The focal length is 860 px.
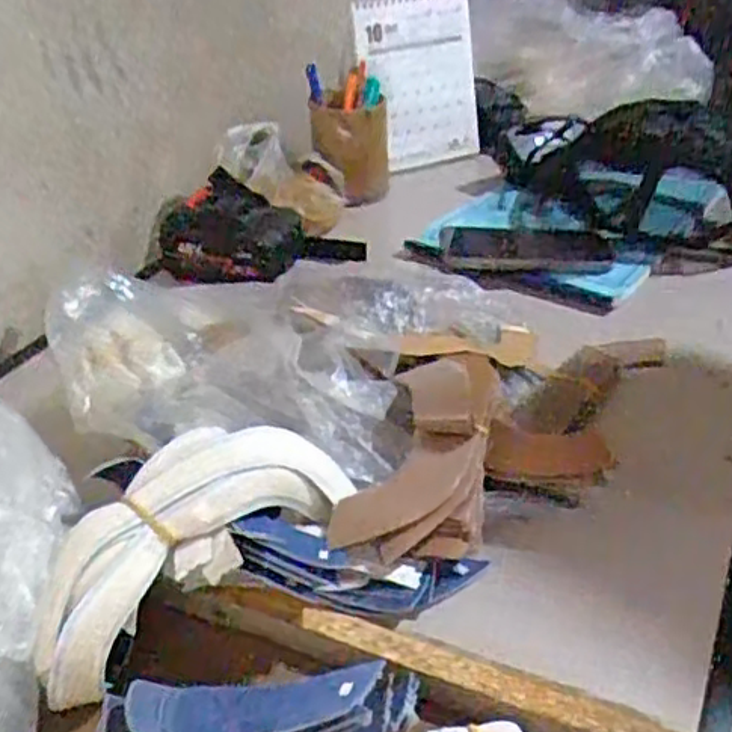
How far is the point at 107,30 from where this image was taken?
0.745 m

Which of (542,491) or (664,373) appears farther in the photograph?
(664,373)

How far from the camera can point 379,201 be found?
0.948 meters

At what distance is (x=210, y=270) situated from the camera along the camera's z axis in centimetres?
76.9

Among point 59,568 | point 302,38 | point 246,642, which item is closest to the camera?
point 59,568

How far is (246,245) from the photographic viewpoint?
748 millimetres

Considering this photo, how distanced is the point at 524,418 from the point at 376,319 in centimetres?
12.9

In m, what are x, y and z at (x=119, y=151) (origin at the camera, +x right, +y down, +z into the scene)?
(-0.223, -0.194, 0.790)

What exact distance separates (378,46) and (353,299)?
1.440 feet

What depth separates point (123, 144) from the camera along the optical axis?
2.599 ft

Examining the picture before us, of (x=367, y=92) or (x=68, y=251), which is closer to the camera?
(x=68, y=251)

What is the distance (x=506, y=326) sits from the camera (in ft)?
2.223

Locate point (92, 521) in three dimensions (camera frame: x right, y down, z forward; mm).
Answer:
(-137, 78, 436)

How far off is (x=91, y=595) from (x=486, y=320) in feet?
1.233

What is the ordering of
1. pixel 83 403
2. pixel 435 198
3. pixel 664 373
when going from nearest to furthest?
1. pixel 83 403
2. pixel 664 373
3. pixel 435 198

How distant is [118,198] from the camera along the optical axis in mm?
797

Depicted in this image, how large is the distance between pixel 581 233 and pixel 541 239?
3.9cm

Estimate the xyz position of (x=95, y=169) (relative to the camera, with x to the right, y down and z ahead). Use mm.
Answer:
(-239, -173, 772)

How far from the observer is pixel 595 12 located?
3.766 ft

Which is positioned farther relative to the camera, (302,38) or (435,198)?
(435,198)

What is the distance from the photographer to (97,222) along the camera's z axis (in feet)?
2.558

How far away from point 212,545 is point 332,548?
0.062m

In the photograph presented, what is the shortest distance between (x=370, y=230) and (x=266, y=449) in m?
0.469
